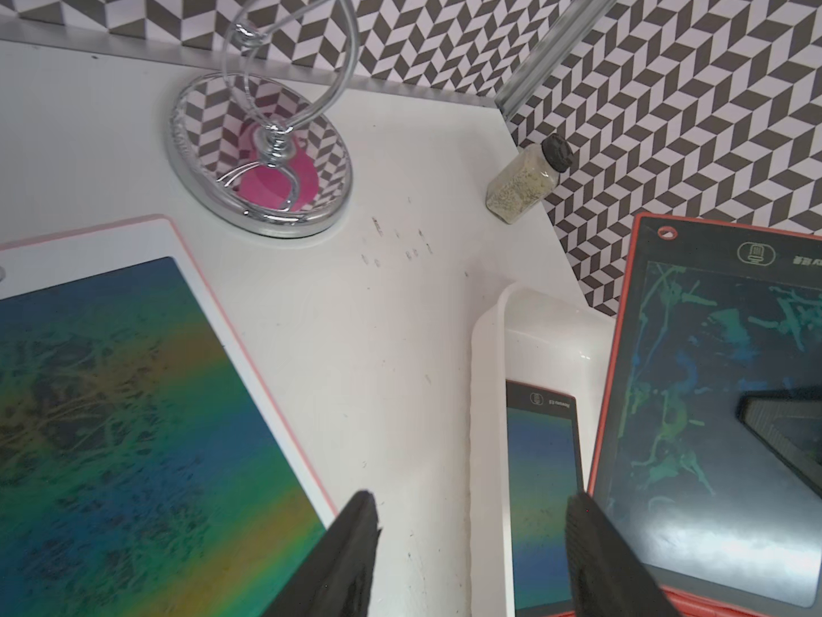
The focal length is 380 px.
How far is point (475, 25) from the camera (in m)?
0.498
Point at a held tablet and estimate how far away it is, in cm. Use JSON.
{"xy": [731, 413], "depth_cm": 21.6}
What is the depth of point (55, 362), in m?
0.219
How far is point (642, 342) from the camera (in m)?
0.223
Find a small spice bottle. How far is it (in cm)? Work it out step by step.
Position in the image: (525, 183)
Edge pixels: (512, 160), (547, 195)
Size in the image = sqrt((547 - 512)^2 + (195 - 160)^2) = 49 px
Physical size: about 6.1 cm
Depth = focal length * physical size / size in the image = 380 * 6.1 / 49 = 47.3 cm
